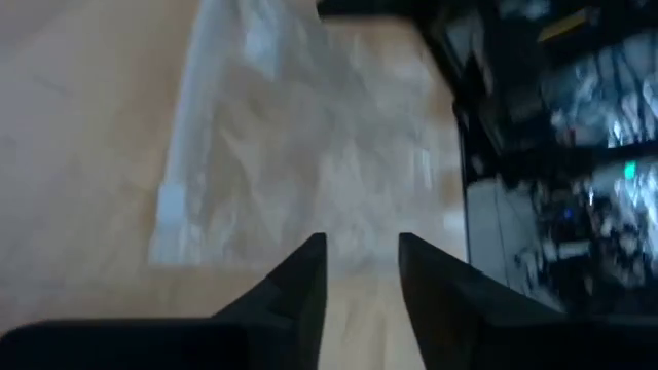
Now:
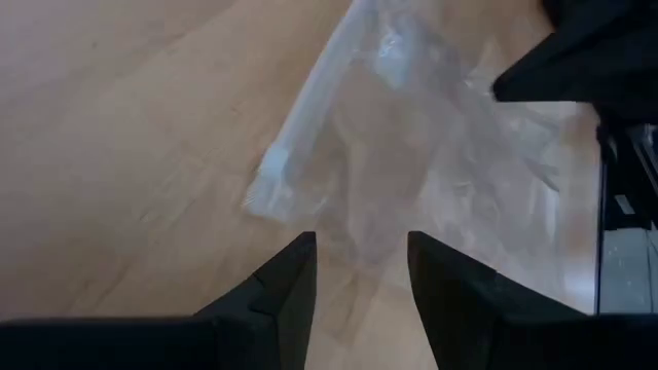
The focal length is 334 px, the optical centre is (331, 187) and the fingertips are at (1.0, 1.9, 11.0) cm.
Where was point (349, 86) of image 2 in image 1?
[223, 88]
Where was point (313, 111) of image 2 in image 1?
[197, 129]
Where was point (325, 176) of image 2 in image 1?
[227, 194]
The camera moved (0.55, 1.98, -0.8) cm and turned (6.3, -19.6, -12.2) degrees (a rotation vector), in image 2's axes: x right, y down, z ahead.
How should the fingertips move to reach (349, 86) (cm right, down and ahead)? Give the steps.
Match in image 1: (223, 88)
Lens distortion: small
Without the rotation = (223, 88) rotated by (-6.3, 19.6, 12.2) degrees = (359, 123)
Disparity in y = 123 - 86 = 37 px
Pixels from centre = 123 - 187 = -64 px
Depth = (focal length * move down - pixels from centre * move ahead) / disparity = (334 * 1.98 - (-64) * (-0.8)) / 37 = (661.32 - 51.2) / 37 = 610.12 / 37 = 16.5 cm
Right of the camera = (x - centre x) * depth / focal length = (349 - 331) * 16.5 / 334 = 0.9 cm
Down from the camera = (y - centre y) * depth / focal length = (86 - 187) * 16.5 / 334 = -5.0 cm
From the fingertips = (right, down, depth) - fingertips = (0.9, -5.0, 16.5) - (1.0, 1.9, 11.0) = (-0.1, -6.9, 5.5) cm
Between the fingers? no
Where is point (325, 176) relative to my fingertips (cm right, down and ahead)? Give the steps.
Match in image 1: (227, 194)
Lens distortion: small
Without the rotation = (227, 194) rotated by (-6.3, 19.6, 12.2) degrees = (340, 220)
Disparity in y = 220 - 176 = 44 px
Pixels from centre = 220 - 187 = 33 px
Depth = (focal length * move down - pixels from centre * move ahead) / disparity = (334 * 1.98 - 33 * (-0.8)) / 44 = (661.32 - (-26.4)) / 44 = 687.72 / 44 = 15.6 cm
Right of the camera = (x - centre x) * depth / focal length = (325 - 331) * 15.6 / 334 = -0.3 cm
Down from the camera = (y - centre y) * depth / focal length = (176 - 187) * 15.6 / 334 = -0.5 cm
From the fingertips = (right, down, depth) - fingertips = (-0.3, -0.5, 15.6) - (1.0, 1.9, 11.0) = (-1.3, -2.4, 4.6) cm
Between the fingers? no
